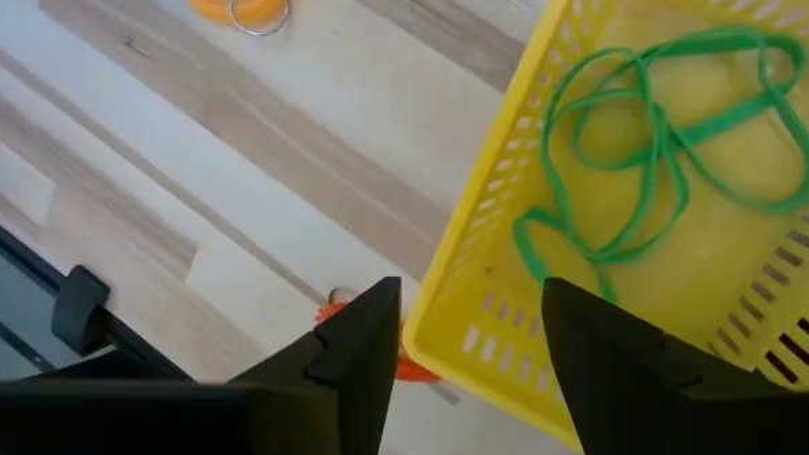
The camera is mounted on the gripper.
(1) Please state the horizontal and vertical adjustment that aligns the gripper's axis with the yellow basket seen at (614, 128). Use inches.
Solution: Right by 2.3 in, then up by 1.1 in
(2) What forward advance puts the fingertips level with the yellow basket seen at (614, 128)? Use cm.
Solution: 7.2 cm
